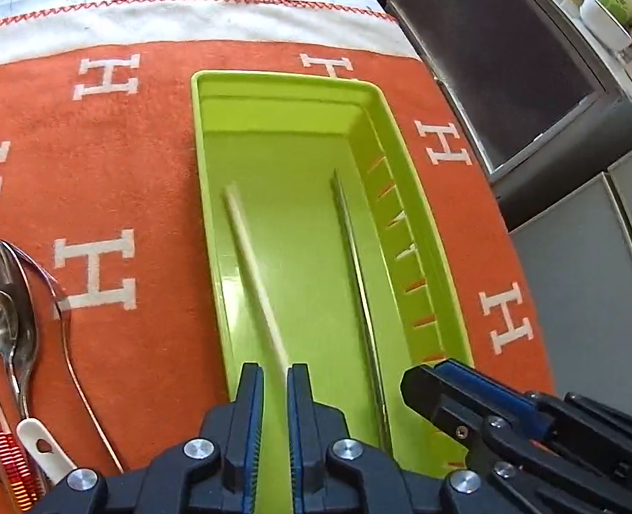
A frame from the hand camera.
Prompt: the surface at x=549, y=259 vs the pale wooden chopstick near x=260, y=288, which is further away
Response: the surface at x=549, y=259

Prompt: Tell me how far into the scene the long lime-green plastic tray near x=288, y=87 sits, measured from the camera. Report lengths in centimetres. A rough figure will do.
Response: 22 cm

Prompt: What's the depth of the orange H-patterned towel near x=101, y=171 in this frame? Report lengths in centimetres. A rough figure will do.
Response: 20 cm

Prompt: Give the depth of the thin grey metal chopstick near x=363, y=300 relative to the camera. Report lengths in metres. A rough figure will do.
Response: 0.22 m

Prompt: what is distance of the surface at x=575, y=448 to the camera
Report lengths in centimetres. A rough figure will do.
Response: 11 cm

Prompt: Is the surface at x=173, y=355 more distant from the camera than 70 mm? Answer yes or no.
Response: yes

